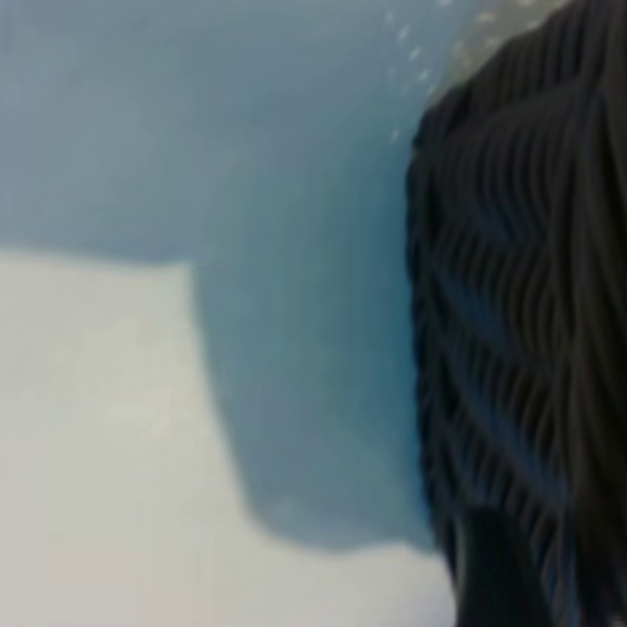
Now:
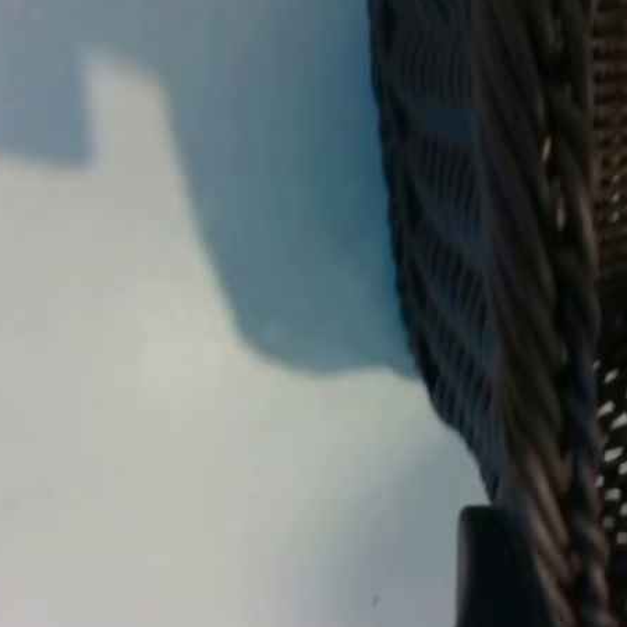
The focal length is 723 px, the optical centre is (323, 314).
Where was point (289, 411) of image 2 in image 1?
[298, 601]
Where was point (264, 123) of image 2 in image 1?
[293, 305]
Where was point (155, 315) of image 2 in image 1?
[160, 508]
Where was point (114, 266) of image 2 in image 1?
[120, 459]
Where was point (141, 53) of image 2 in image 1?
[168, 239]
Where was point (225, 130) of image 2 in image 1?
[251, 313]
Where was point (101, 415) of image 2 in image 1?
[91, 619]
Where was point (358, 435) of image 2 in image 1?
[371, 621]
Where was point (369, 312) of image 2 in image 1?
[391, 492]
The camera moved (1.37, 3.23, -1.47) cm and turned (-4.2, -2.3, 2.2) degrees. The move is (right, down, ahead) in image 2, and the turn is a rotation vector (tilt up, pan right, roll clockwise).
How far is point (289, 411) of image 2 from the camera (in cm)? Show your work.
Same point in image 1: (298, 601)
Lens distortion: small
With the camera's turn undone = (298, 601) rotated by (4.2, 2.3, -2.2) degrees = (337, 541)
Shift in y = 541 - 411 = 130 px
Pixels from centre = 541 - 314 = 227 px
Depth = (focal length × move down - pixels from centre × move ahead) / shift = (723 × 3.23 - 227 × (-1.47)) / 130 = (2335.29 - (-333.69)) / 130 = 2668.98 / 130 = 20.5 cm
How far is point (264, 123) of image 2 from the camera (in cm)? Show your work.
Same point in image 1: (293, 305)
Lens distortion: small
With the camera's turn undone = (293, 305) rotated by (4.2, 2.3, -2.2) degrees = (321, 252)
Shift in y = 252 - 123 = 129 px
Pixels from centre = 252 - 314 = -62 px
Depth = (focal length × move down - pixels from centre × move ahead) / shift = (723 × 3.23 - (-62) × (-1.47)) / 129 = (2335.29 - 91.14) / 129 = 2244.15 / 129 = 17.4 cm
